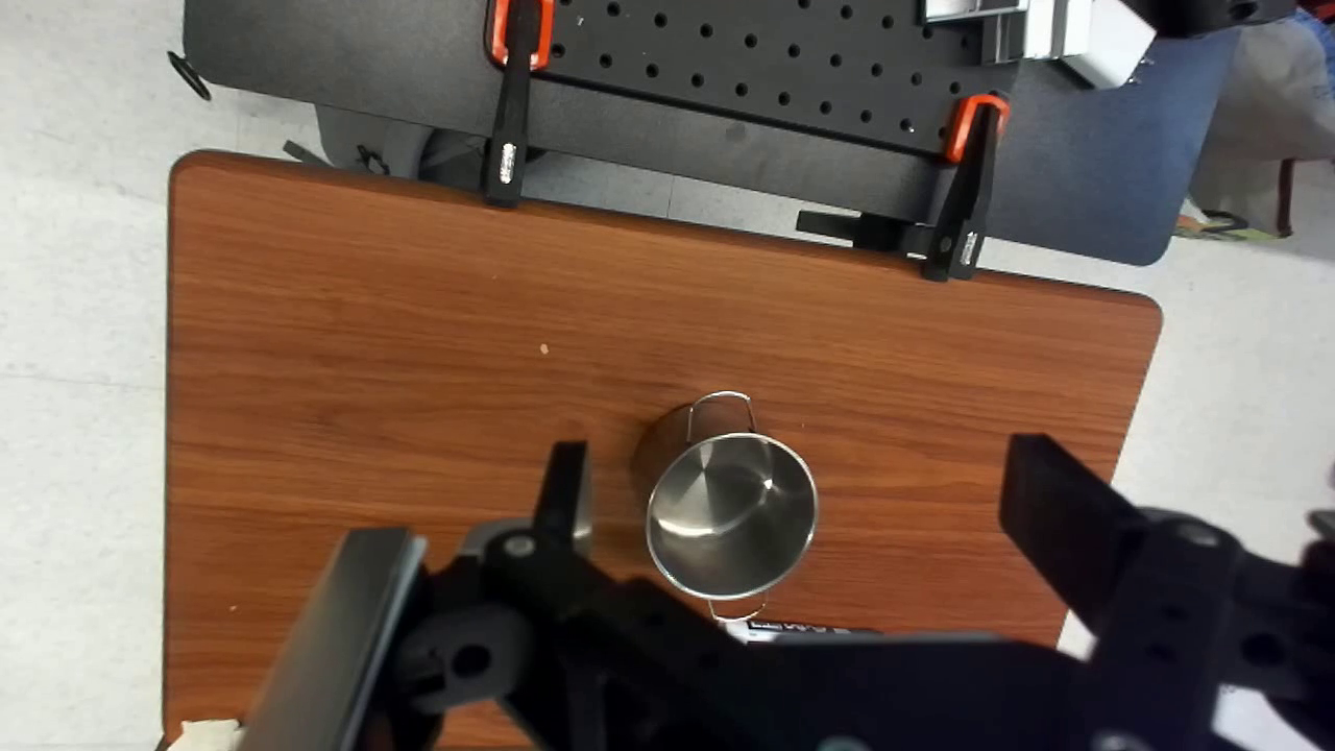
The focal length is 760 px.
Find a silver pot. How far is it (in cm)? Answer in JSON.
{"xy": [730, 519], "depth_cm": 48.6}
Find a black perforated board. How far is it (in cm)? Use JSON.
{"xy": [822, 66], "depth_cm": 43.6}
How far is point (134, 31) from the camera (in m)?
1.084
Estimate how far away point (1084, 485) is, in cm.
13.2
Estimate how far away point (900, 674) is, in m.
0.085
